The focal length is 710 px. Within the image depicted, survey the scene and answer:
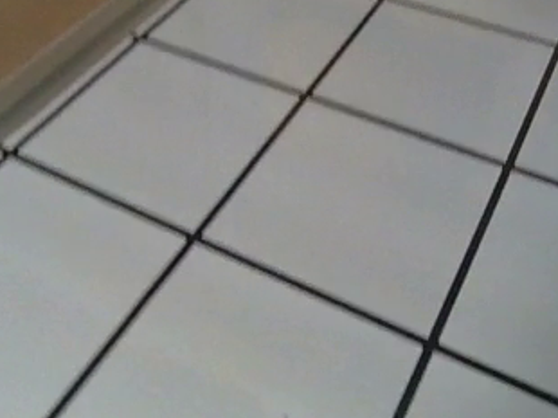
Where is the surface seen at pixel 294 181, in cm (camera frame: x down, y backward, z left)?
(-1.2, -30.7, -0.6)

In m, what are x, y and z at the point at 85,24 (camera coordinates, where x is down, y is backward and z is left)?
(-0.117, -0.442, 0.123)

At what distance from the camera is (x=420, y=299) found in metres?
0.269

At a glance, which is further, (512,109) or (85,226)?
(512,109)

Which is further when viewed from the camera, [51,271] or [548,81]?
[548,81]

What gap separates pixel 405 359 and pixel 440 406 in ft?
0.064

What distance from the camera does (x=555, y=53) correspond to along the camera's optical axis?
0.371 metres

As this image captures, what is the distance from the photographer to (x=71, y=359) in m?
0.251

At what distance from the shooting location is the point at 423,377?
24.9cm

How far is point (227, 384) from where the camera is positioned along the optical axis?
9.68 inches

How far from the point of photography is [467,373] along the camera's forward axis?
0.819 ft

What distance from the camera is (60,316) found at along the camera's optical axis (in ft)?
0.858

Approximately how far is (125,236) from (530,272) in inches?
6.25

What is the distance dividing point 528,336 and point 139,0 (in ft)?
0.996

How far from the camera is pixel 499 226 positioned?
29.3 centimetres

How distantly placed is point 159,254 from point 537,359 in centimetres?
14.4

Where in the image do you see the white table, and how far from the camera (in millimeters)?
[317, 208], 297 millimeters

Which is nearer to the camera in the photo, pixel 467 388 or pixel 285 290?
pixel 467 388
